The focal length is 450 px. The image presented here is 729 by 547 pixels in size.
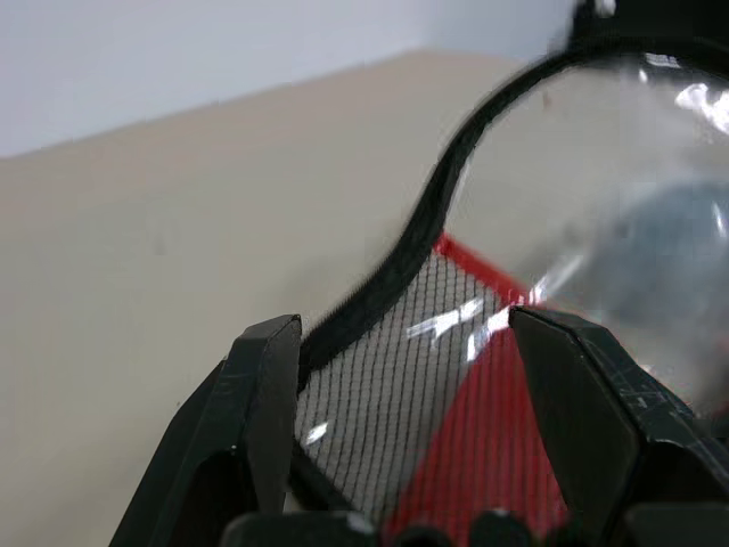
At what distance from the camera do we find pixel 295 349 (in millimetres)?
94

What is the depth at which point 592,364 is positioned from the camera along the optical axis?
0.232 ft

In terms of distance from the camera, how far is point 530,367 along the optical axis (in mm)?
95

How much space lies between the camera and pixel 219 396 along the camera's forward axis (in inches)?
2.63

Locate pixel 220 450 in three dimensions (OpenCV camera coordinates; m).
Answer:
(-0.019, 0.023, 0.060)

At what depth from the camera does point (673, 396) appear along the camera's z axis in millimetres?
65

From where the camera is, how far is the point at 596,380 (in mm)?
68

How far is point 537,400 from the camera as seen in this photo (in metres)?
0.09

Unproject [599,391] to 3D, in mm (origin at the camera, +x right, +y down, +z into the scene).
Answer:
(36, 17, 67)

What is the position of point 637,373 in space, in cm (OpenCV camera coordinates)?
(4.2, 1.5, 6.8)

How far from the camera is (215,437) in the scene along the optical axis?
0.06 m

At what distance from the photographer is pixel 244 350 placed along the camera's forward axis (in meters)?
0.08
